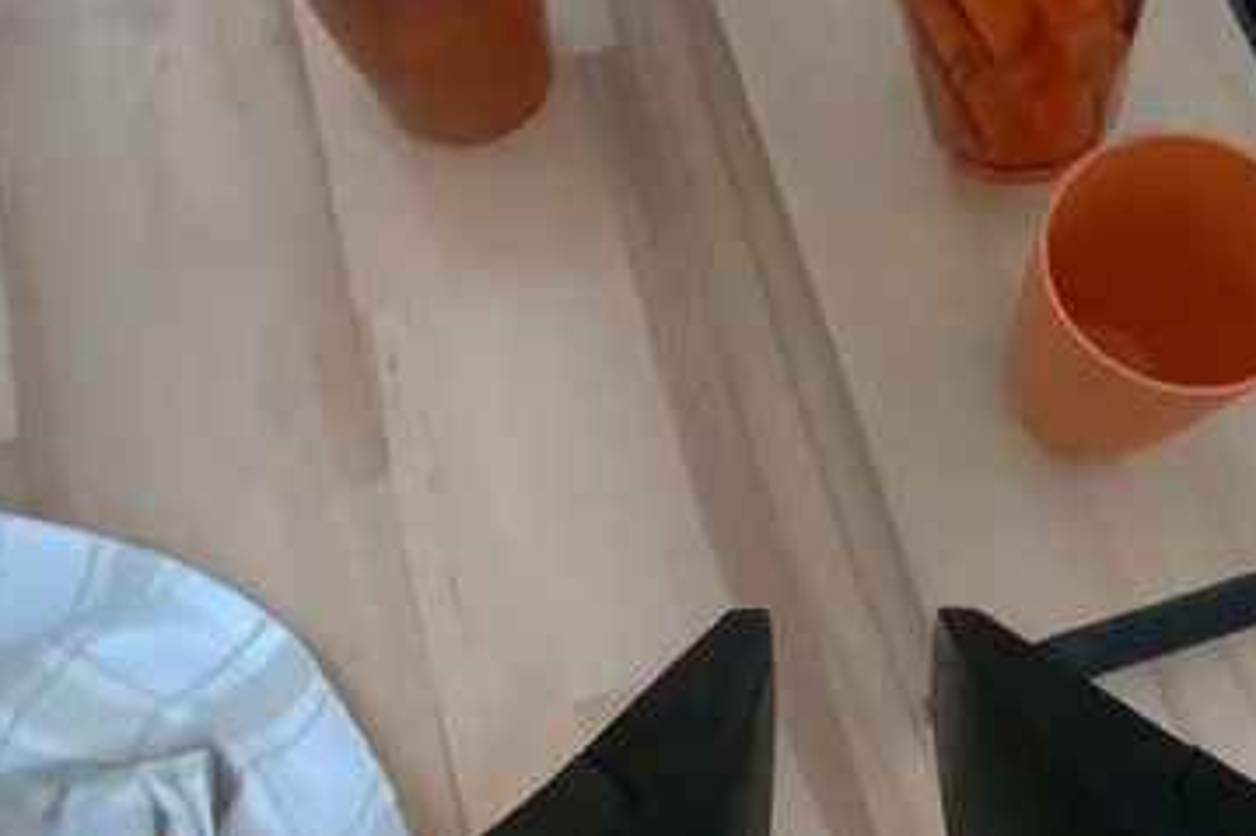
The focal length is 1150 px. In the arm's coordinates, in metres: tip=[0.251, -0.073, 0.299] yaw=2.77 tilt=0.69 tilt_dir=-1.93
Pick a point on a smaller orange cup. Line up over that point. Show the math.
Smaller orange cup: at (1177, 274)
Spot straight below the gripper: (806, 797)
Error right in the picture ≈ 0.117 m
Error up in the picture ≈ 0.154 m
Picture right, in the arm's axes = (cos(yaw), sin(yaw)) = (cos(2.77), sin(2.77)) = (-0.932, 0.363)
Picture up, in the arm's axes = (-sin(yaw), cos(yaw)) = (-0.363, -0.932)
Move = error right * picture right + error up * picture up = 0.117 * (-0.932, 0.363) + 0.154 * (-0.363, -0.932) = (-0.165, -0.101) m
Target = tip + move = (0.251, -0.073) + (-0.165, -0.101) = (0.086, -0.174) m
Length of the move = sqrt((-0.165)^2 + (-0.101)^2) = 0.193 m
Lined up before the move (within 0.02 m)? 0.193 >= 0.02, so no
